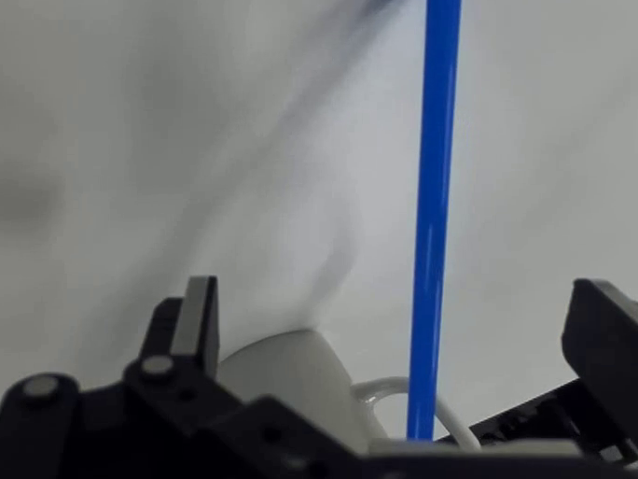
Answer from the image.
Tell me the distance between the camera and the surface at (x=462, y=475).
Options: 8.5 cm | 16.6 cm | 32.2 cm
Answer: 8.5 cm
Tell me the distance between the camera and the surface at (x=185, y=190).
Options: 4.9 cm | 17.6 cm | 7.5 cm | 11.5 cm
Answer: 17.6 cm
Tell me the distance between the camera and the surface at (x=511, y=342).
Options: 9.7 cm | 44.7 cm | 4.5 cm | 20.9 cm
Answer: 44.7 cm
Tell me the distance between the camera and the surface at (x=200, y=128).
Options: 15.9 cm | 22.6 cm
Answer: 15.9 cm
